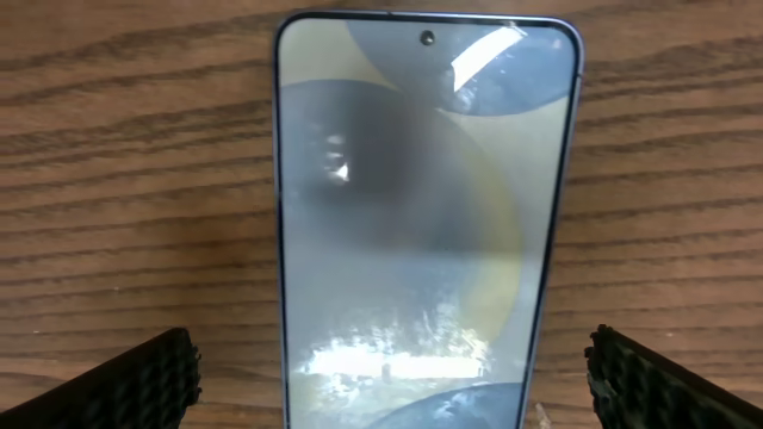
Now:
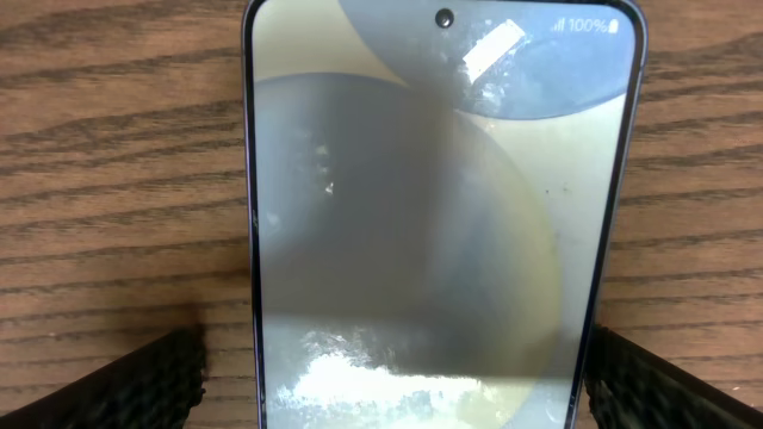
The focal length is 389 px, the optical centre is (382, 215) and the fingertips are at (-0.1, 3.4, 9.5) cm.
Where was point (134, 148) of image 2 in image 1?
[183, 138]
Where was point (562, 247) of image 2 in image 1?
[521, 216]
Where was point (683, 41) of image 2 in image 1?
[618, 53]
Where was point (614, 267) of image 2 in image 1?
[568, 235]
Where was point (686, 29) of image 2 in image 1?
[620, 43]
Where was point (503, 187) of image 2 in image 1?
[474, 169]
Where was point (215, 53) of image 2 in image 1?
[248, 63]
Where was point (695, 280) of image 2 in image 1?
[634, 246]
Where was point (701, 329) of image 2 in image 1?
[640, 286]
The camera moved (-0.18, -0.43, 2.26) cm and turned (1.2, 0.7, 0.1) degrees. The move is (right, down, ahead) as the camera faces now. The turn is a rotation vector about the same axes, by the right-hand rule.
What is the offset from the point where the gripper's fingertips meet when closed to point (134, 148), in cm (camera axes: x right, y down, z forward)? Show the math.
Same point in image 1: (183, 138)
Lens distortion: small
With the camera's turn undone = (183, 138) rotated by (-1.2, -0.7, -0.1) degrees = (178, 146)
Parallax in x = 178 - 134 = 44 px
Pixels from centre = 178 - 382 = -204 px
Depth = (focal length * move right - pixels from centre * move ahead) / parallax = (389 * (-0.18) - (-204) * 2.26) / 44 = (-70.02 - (-461.04)) / 44 = 391.02 / 44 = 8.9 cm
Right of the camera = (x - centre x) * depth / focal length = (134 - 382) * 8.9 / 389 = -5.7 cm
Down from the camera = (y - centre y) * depth / focal length = (148 - 215) * 8.9 / 389 = -1.5 cm
From the fingertips = (right, down, depth) - fingertips = (-5.7, -1.5, 8.9) - (-0.1, 3.4, 9.5) = (-5.6, -4.9, -0.6) cm
Between the fingers? no
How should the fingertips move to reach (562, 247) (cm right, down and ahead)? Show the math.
Same point in image 1: (521, 216)
Lens distortion: small
With the camera's turn undone = (521, 216) rotated by (-1.2, -0.7, -0.1) degrees = (516, 224)
Parallax in x = 516 - 562 = -46 px
Pixels from centre = 516 - 382 = 134 px
Depth = (focal length * move right - pixels from centre * move ahead) / parallax = (389 * (-0.18) - 134 * 2.26) / (-46) = (-70.02 - 302.84) / (-46) = -372.86 / (-46) = 8.1 cm
Right of the camera = (x - centre x) * depth / focal length = (562 - 382) * 8.1 / 389 = 3.7 cm
Down from the camera = (y - centre y) * depth / focal length = (247 - 215) * 8.1 / 389 = 0.7 cm
From the fingertips = (right, down, depth) - fingertips = (3.7, 0.7, 8.1) - (-0.1, 3.4, 9.5) = (3.8, -2.7, -1.4) cm
Between the fingers? no
